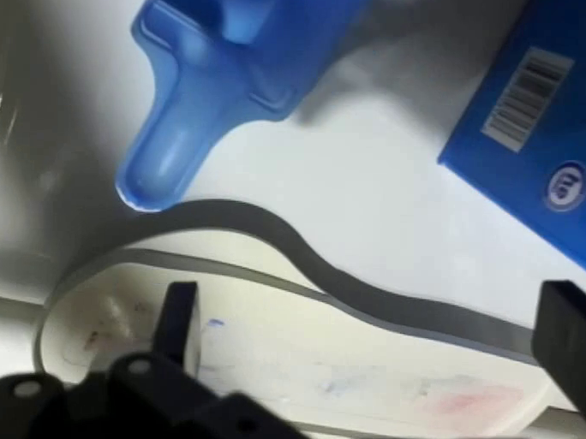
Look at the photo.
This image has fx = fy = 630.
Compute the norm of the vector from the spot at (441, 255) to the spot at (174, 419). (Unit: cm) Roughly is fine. 26 centimetres
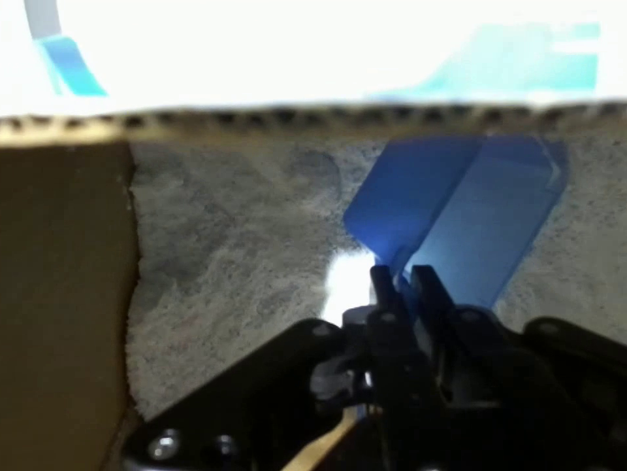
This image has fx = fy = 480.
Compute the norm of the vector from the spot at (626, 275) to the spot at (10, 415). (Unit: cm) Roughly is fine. 25 centimetres
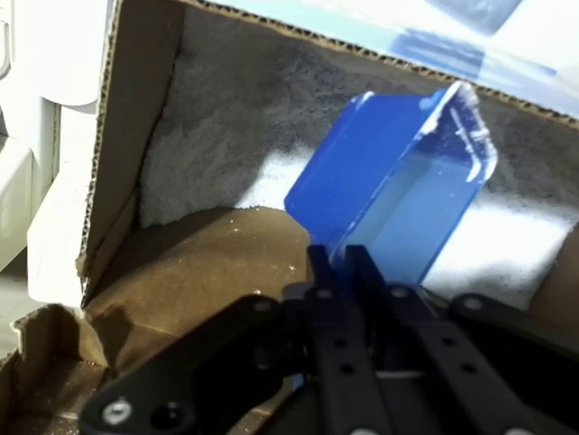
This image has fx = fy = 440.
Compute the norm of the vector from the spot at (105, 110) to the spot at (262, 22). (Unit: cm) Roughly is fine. 7 centimetres
